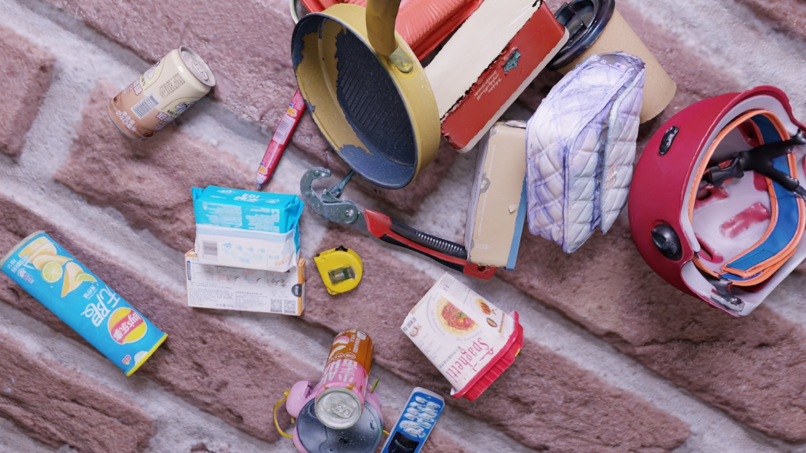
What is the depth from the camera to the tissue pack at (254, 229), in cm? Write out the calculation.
Opposite edges: (195, 229), (299, 229)
True size across the view ≈ 12.8 cm
Size in pixels = 299 - 195 = 104 px
Focal length ≈ 580 px
Distance = focal length × true size / size in pixels = 580 × 12.8 / 104 = 71.4 cm
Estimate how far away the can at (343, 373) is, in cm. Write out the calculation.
Opposite edges: (356, 329), (333, 428)
True size across the view ≈ 12.8 cm
Size in pixels = √((356 - 333)² + (428 - 329)²) = 102 px
Distance = focal length × true size / size in pixels = 580 × 12.8 / 102 = 72.8 cm
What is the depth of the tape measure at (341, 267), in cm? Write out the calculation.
Opposite edges: (332, 248), (349, 290)
True size across the view ≈ 5.9 cm
Size in pixels = √((349 - 332)² + (290 - 248)²) = 45 px
Distance = focal length × true size / size in pixels = 580 × 5.9 / 45 = 76.0 cm
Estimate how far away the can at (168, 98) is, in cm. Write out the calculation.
Opposite edges: (117, 128), (203, 60)
True size across the view ≈ 12.6 cm
Size in pixels = √((203 - 117)² + (128 - 60)²) = 110 px
Distance = focal length × true size / size in pixels = 580 × 12.6 / 110 = 66.4 cm
